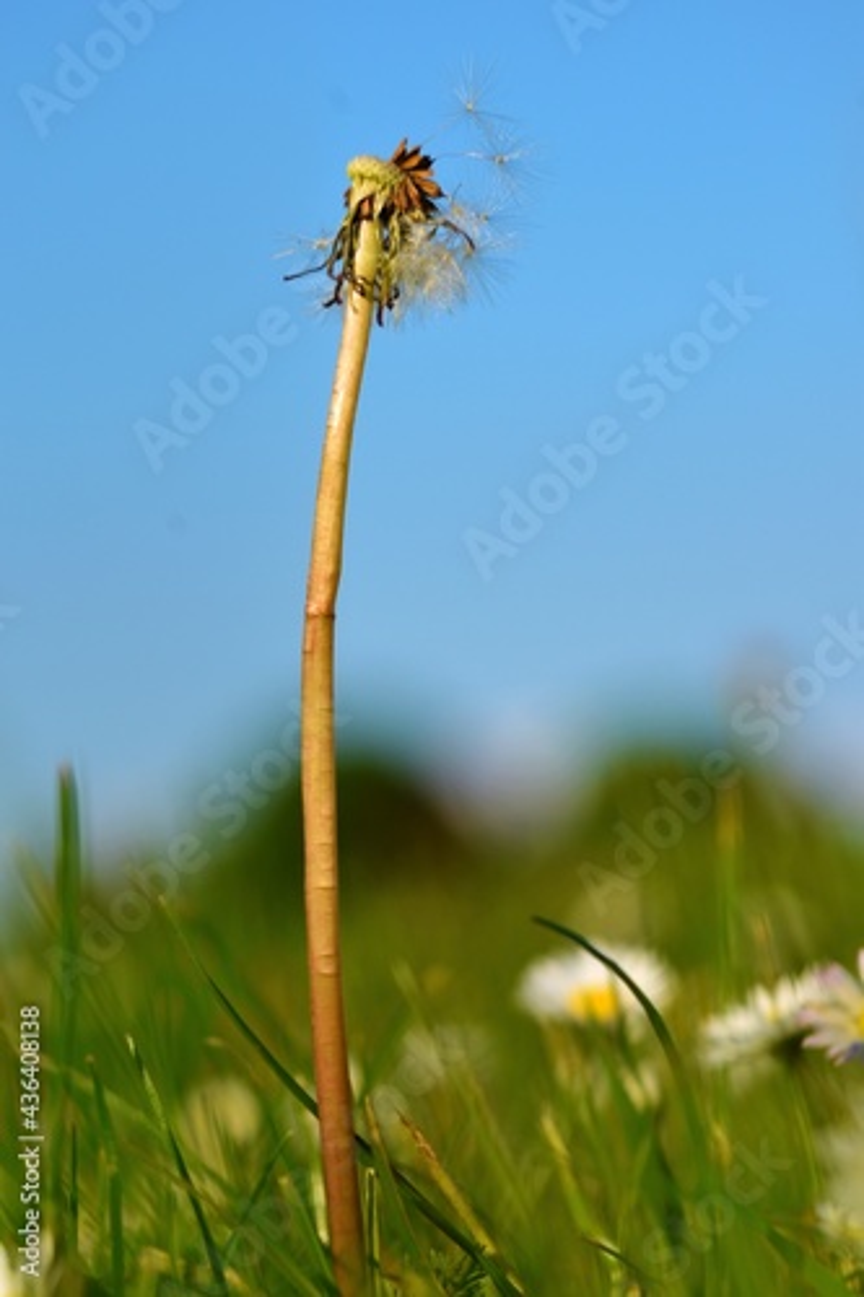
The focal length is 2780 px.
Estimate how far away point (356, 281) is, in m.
0.241
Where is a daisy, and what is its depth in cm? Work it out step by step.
Location: (592, 987)
Opposite edges: (517, 992), (673, 981)
Size in pixels = √((673 − 517)² + (992 − 981)²) = 156 px
Physical size ≈ 2.2 cm
Depth = focal length × physical size / size in pixels = 2780 × 2.2 / 156 = 39.2 cm
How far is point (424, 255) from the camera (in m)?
0.245
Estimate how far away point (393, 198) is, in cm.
24.3
